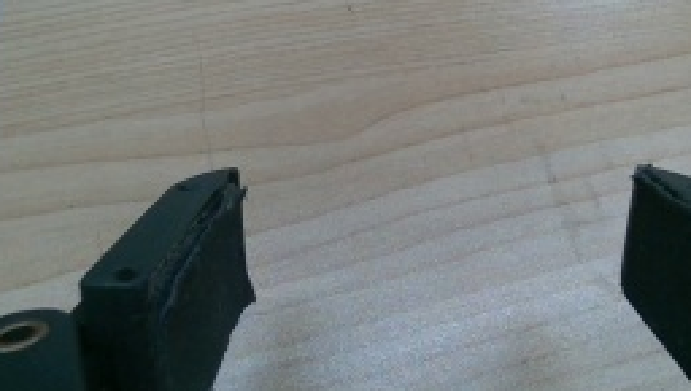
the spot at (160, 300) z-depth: 70 millimetres
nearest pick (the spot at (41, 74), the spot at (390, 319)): the spot at (390, 319)
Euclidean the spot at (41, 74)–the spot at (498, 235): 139 millimetres
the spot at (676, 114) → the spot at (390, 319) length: 99 millimetres
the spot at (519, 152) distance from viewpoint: 156 millimetres
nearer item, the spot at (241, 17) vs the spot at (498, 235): the spot at (498, 235)
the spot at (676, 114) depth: 158 millimetres
